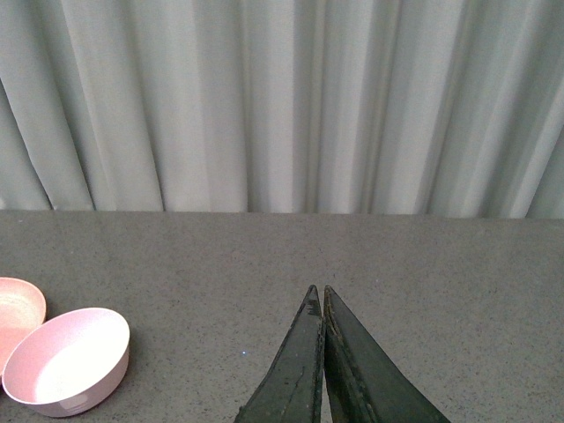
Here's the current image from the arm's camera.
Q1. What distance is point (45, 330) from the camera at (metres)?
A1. Looks like 0.415m.

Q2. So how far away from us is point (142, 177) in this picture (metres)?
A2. It's roughly 0.694m from the lens.

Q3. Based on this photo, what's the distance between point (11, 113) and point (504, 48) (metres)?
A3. It comes to 0.865m.

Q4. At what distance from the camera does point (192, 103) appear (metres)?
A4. Its depth is about 0.616m.

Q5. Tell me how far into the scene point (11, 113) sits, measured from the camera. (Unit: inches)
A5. Roughly 24.7in from the viewpoint.

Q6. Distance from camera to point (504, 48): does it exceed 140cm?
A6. Nope.

